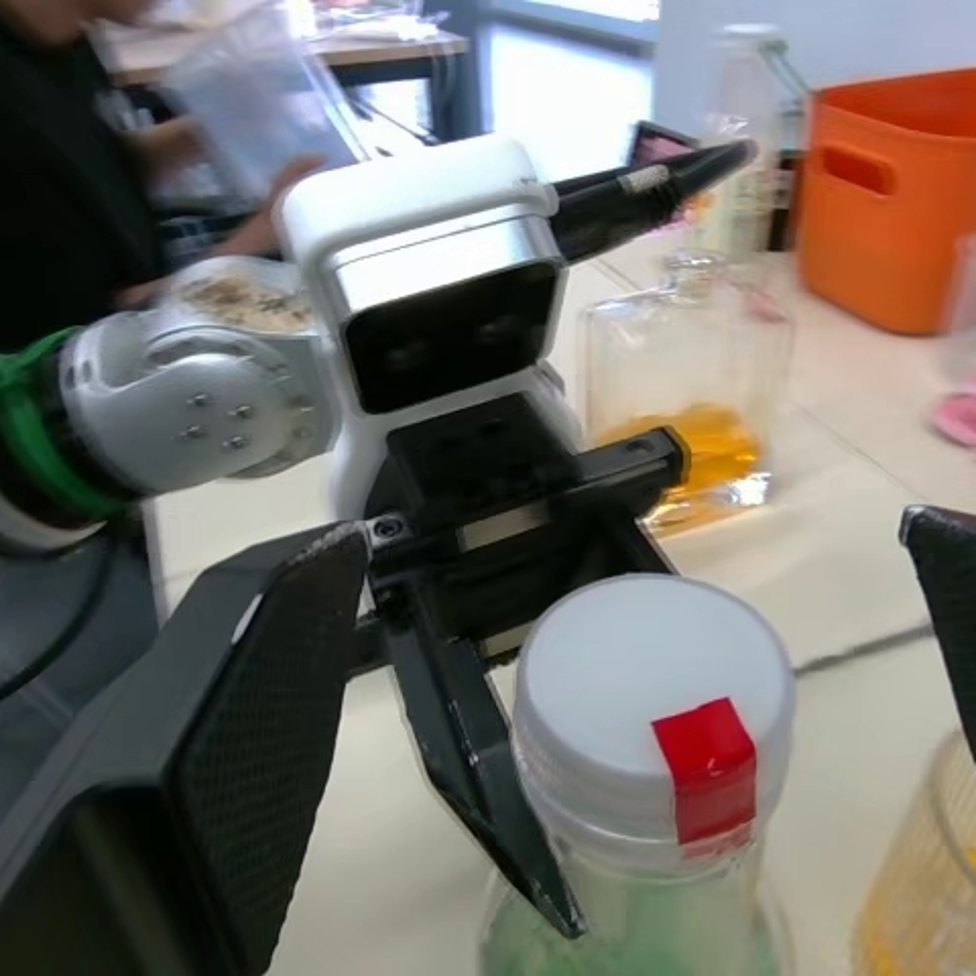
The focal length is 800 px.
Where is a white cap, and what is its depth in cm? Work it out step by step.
Location: (631, 651)
Opposite edges: (654, 576), (654, 869)
Size in pixels = 869 - 576 = 293 px
Physical size: about 3.7 cm
Distance from the camera = focal length * physical size / size in pixels = 800 * 3.7 / 293 = 10.1 cm
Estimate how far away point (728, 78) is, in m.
0.58
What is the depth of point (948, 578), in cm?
9.3
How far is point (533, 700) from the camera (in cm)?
9.7
